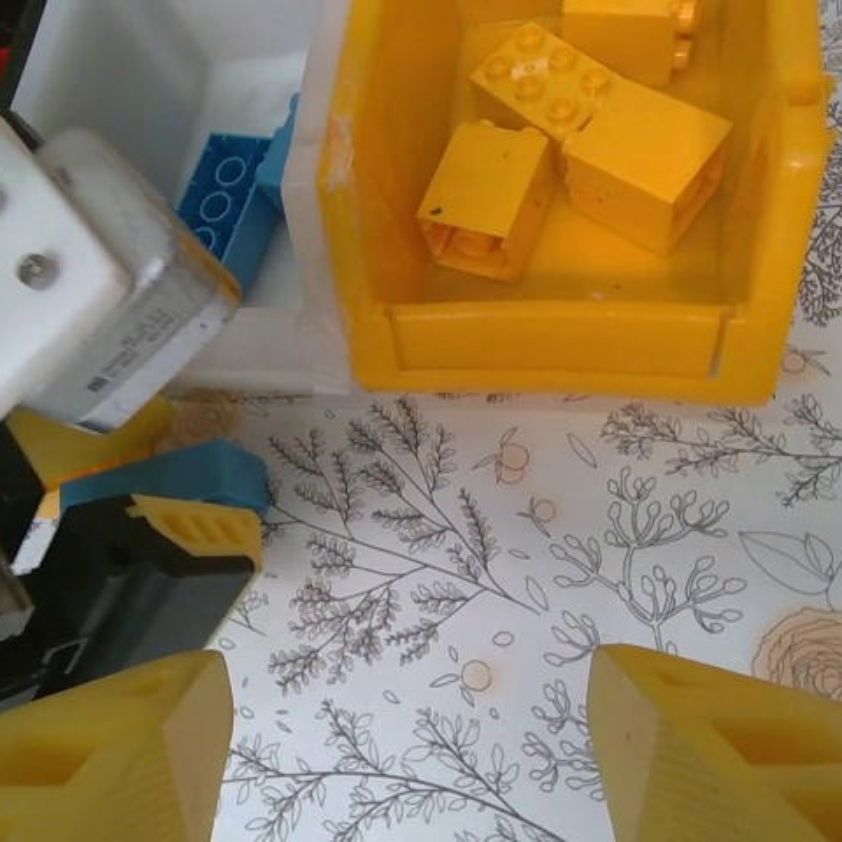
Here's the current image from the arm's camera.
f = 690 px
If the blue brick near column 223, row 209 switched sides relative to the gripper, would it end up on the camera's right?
Yes
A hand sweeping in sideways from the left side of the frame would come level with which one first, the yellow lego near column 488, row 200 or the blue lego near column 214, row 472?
The blue lego
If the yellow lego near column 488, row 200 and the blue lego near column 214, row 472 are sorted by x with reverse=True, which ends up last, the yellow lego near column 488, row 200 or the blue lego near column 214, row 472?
The blue lego
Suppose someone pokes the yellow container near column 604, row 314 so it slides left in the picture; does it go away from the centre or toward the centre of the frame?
Toward the centre
